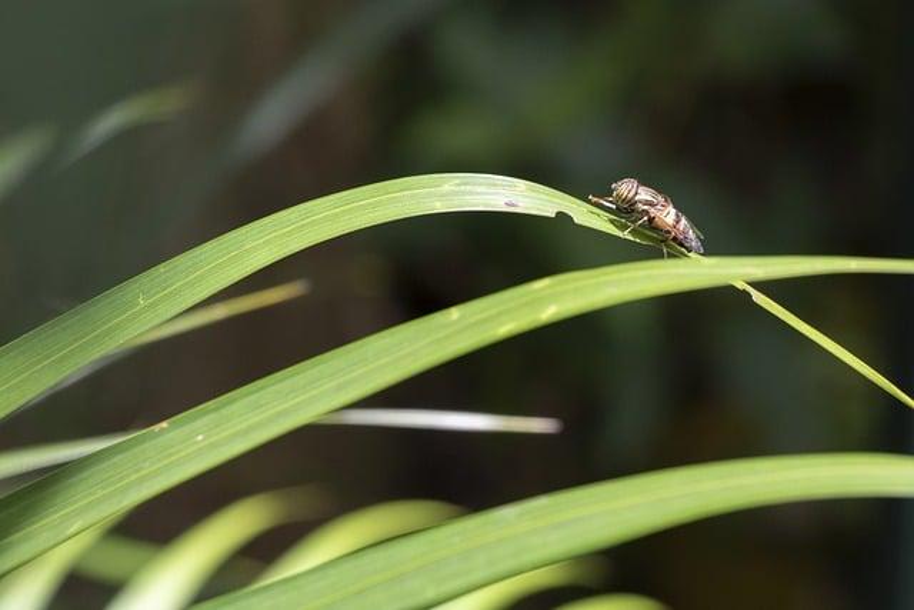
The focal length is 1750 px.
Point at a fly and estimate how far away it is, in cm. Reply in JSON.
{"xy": [651, 213], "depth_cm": 16.9}
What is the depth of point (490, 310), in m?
0.115
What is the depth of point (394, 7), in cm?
25.0
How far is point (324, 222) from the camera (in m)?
0.122
